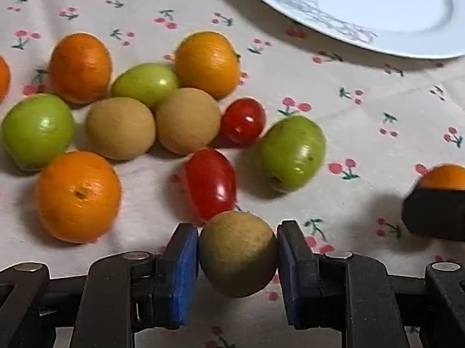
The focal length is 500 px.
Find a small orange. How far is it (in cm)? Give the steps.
Pixel: (77, 191)
Endpoints: (78, 151), (78, 243)
Apparent span = 243 - 151 = 92 px
Real span ≈ 3.3 cm
Distance = focal length × real span / apparent span = 500 × 3.3 / 92 = 17.9 cm
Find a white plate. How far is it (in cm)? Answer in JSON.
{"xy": [430, 9], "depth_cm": 32.9}
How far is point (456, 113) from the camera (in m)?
0.26
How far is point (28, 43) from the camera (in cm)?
24.6
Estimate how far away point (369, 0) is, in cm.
32.3
